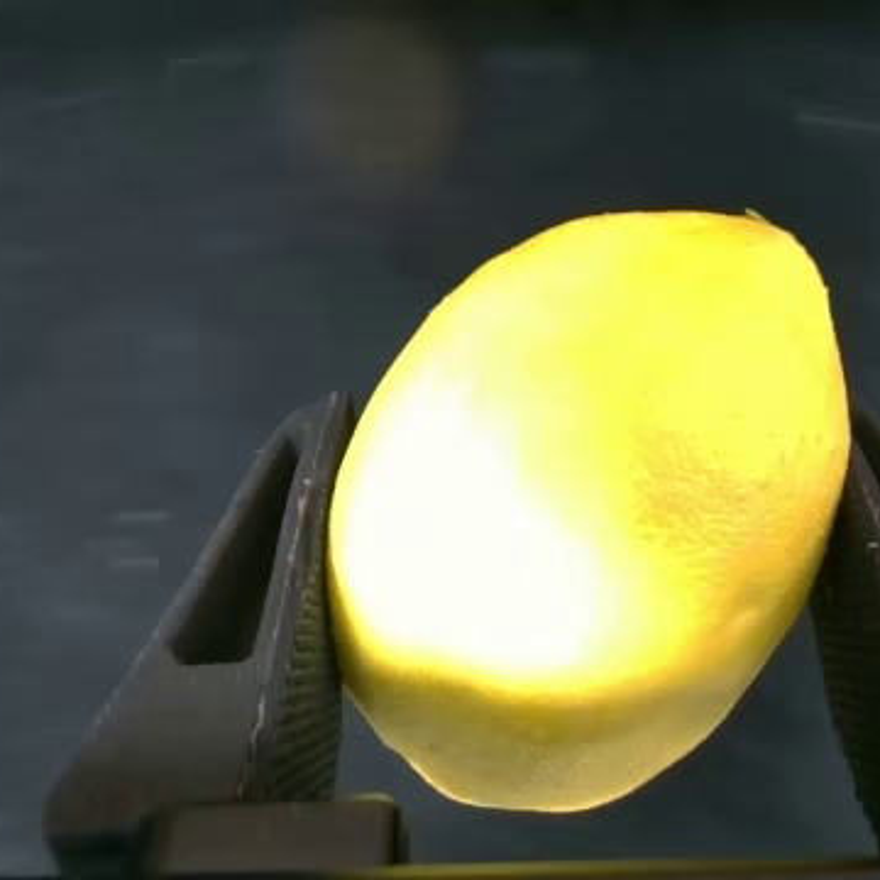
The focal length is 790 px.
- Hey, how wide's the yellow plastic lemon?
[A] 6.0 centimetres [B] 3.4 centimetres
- A
